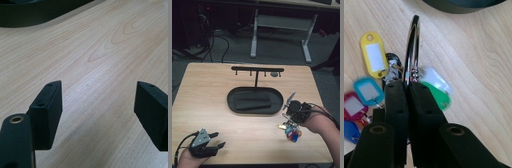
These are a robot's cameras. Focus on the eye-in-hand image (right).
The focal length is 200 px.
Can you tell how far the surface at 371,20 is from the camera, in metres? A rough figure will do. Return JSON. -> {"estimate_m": 0.20}
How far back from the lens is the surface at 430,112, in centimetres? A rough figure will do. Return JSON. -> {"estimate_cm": 8}
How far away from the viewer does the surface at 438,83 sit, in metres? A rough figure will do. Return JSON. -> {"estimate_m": 0.23}
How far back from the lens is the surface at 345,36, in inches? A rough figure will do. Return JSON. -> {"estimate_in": 8}
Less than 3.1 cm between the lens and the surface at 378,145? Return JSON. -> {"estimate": false}
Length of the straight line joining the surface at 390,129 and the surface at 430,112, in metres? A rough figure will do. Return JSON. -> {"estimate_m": 0.02}
